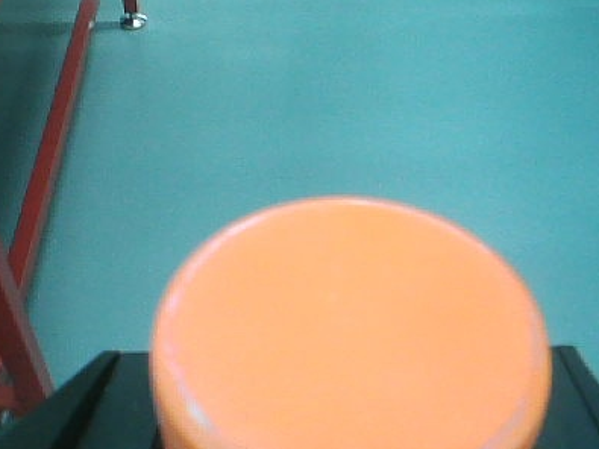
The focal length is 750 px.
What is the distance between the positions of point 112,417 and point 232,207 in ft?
5.268

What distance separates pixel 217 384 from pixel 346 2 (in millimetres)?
2385

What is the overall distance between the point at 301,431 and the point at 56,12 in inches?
98.02

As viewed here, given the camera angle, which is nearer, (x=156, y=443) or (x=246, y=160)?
(x=156, y=443)

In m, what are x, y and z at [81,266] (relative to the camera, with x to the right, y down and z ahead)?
(-0.452, 0.086, 1.595)

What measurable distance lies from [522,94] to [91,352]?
1266 mm

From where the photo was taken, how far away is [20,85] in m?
2.078

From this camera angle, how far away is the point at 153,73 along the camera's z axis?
209.5 cm

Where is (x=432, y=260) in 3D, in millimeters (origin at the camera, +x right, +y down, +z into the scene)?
(17, 5, 99)

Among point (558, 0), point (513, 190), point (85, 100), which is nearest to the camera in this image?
point (513, 190)

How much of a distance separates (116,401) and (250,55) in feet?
6.895

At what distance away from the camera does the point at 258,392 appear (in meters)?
0.086

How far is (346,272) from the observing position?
0.319ft

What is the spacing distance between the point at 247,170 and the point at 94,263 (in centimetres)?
41.5

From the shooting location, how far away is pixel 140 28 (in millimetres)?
2266

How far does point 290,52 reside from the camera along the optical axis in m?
2.155

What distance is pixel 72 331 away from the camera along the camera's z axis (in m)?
1.475

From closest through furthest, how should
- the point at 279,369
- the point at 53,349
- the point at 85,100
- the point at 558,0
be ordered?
the point at 279,369, the point at 53,349, the point at 85,100, the point at 558,0

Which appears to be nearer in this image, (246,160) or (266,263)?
(266,263)

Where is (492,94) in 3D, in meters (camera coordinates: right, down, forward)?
(0.515, -0.346, 1.987)

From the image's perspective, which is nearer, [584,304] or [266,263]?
[266,263]

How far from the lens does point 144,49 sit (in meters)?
2.188

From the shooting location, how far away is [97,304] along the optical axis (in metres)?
1.523
